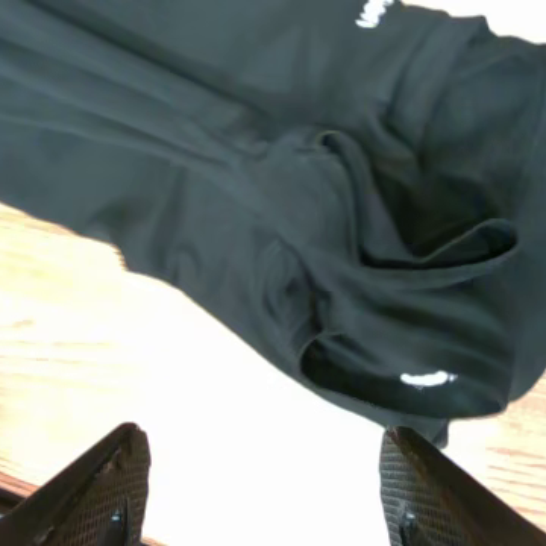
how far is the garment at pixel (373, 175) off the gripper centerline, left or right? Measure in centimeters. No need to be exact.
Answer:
6 cm to the right
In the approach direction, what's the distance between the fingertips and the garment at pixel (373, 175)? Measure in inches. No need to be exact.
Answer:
8 in
